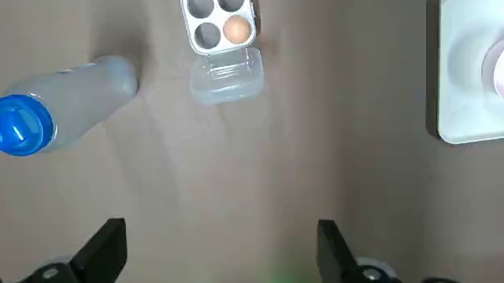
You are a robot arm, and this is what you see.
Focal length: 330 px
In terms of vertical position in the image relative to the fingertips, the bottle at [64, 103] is further up.
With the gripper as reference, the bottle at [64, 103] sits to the left.
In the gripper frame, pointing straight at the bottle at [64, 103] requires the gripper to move up.
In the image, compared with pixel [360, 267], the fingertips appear higher.
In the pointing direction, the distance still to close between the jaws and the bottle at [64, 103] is 202 mm.
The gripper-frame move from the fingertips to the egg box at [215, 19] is 38 mm left, 158 mm up and 361 mm forward.
